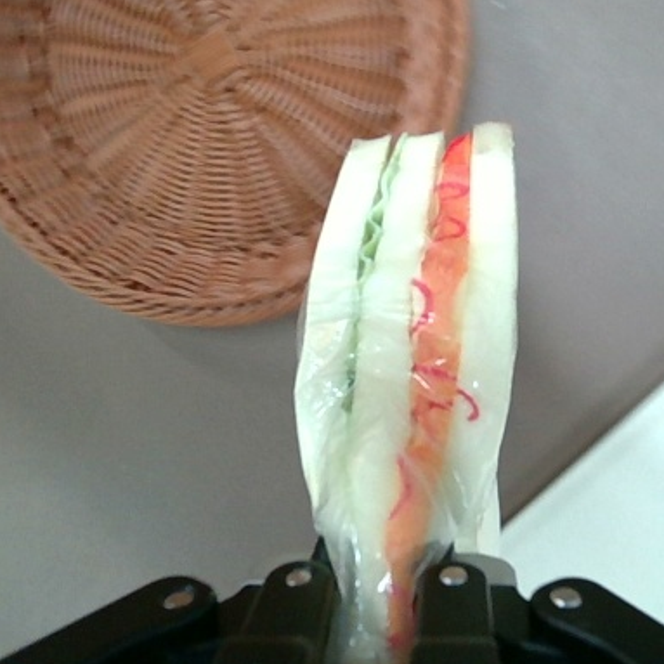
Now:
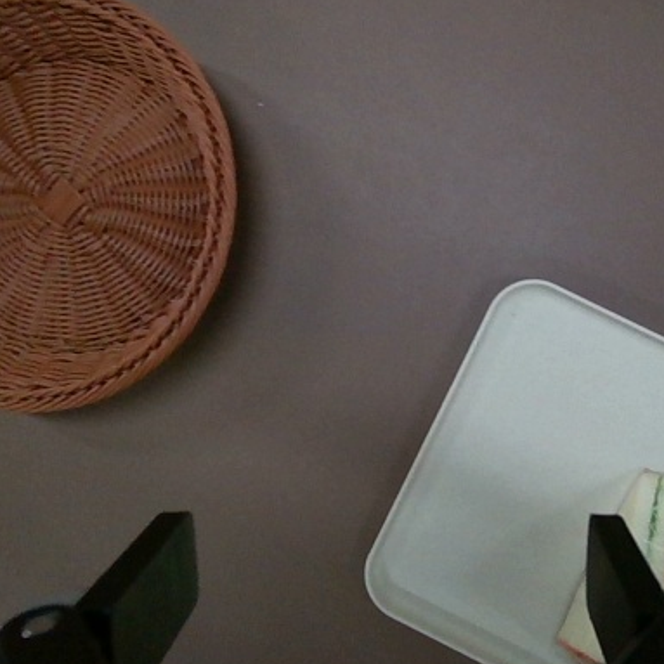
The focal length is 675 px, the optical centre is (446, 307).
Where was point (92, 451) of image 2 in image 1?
[174, 357]
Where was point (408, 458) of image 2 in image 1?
[531, 484]
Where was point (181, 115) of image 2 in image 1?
out of view
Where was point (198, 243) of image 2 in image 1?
hidden
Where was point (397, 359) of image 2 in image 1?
[559, 375]
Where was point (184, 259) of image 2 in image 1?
hidden
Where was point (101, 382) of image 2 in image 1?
[216, 308]
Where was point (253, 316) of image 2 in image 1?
hidden
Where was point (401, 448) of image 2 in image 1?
[527, 471]
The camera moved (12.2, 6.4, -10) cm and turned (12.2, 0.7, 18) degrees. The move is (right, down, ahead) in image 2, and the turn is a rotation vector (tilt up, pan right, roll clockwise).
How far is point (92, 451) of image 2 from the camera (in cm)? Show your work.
Same point in image 1: (174, 357)
Lens distortion: small
With the camera's turn undone = (174, 357) rotated by (-12.2, -0.7, -18) degrees = (203, 594)
Parallax in y = 594 - 451 = 143 px
Pixels from centre = 594 - 307 = 287 px
Depth = (focal length × move down - pixels from centre × move ahead) / parallax = (675 × 6.4 - 287 × (-10)) / 143 = (4320 - (-2870)) / 143 = 7190 / 143 = 50.3 cm
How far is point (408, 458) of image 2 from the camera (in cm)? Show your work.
Same point in image 1: (531, 484)
Lens distortion: small
With the camera's turn undone = (531, 484) rotated by (-12.2, -0.7, -18) degrees = (607, 608)
Parallax in x = 607 - 408 = 199 px
Pixels from centre = 607 - 446 = 161 px
Depth = (focal length × move right - pixels from centre × move ahead) / parallax = (675 × 12.2 - 161 × (-10)) / 199 = (8235 - (-1610)) / 199 = 9845 / 199 = 49.5 cm
